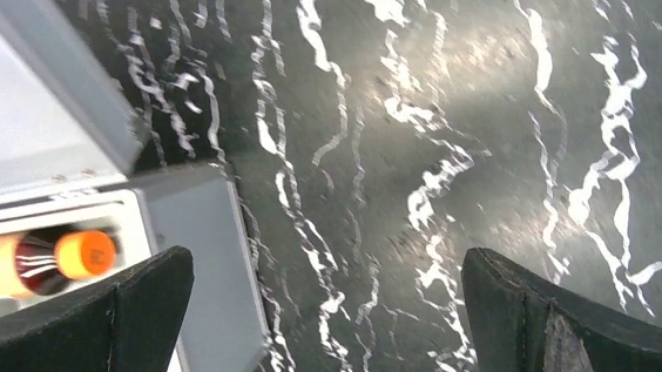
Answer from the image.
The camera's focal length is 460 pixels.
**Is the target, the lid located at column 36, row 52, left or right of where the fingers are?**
Left, as far as I can tell.

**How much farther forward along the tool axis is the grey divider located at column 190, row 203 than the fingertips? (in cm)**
Approximately 11.2 cm.

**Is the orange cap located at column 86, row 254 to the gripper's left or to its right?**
Left, that's it.

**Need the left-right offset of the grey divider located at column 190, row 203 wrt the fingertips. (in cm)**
From here, 9.6 cm to the left.

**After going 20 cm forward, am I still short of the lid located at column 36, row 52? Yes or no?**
no

